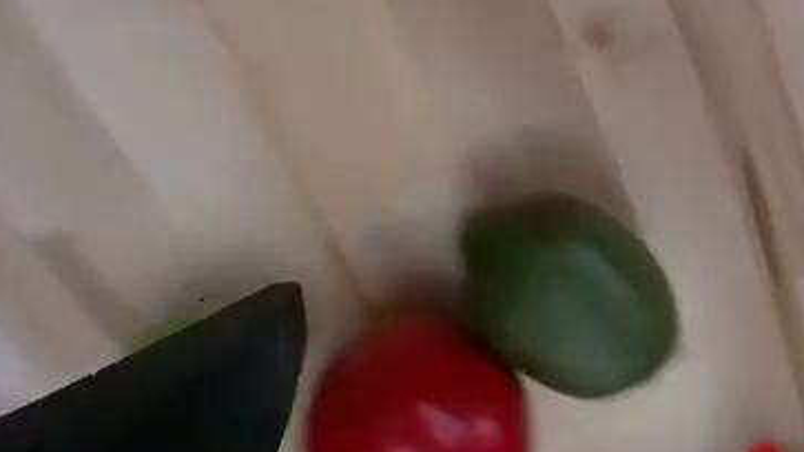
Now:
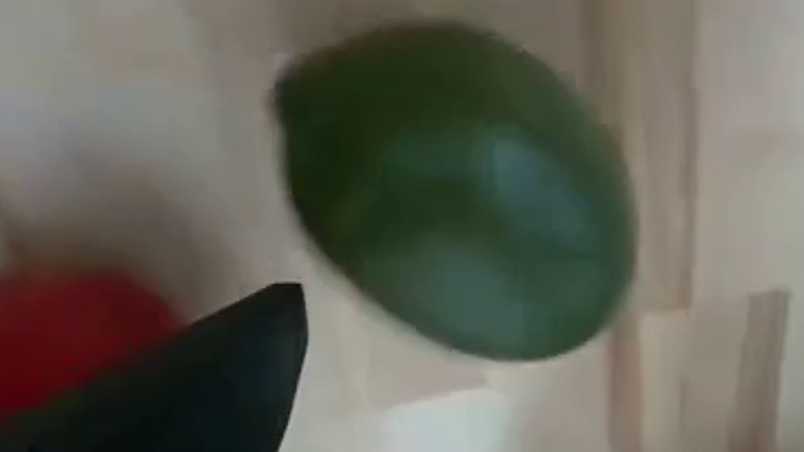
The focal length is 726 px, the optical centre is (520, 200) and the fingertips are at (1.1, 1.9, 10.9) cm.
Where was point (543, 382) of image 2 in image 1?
[733, 349]
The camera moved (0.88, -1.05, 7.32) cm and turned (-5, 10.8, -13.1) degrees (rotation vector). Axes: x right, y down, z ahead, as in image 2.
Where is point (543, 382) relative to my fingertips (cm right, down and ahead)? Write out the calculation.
In image 1: (733, 349)
Lens distortion: small
Corrected for the turn = (733, 349) rotated by (5, -10.8, 13.1) degrees = (560, 308)
Parallax in y = 308 − 382 = -74 px
Pixels from centre = 308 − 200 = 108 px
Depth = (focal length × move down − pixels from centre × move ahead) / parallax = (726 × (-1.05) − 108 × 7.32) / (-74) = (-762.3 − 790.56) / (-74) = -1552.86 / (-74) = 21.0 cm
Right of the camera = (x − centre x) × depth / focal length = (543 − 520) × 21.0 / 726 = 0.7 cm
Down from the camera = (y − centre y) × depth / focal length = (382 − 200) × 21.0 / 726 = 5.3 cm
Offset = (right, down, depth) − fingertips = (0.7, 5.3, 21.0) − (1.1, 1.9, 10.9) = (-0.4, 3.4, 10.1) cm
If I closed now, would that point be between the fingertips? no
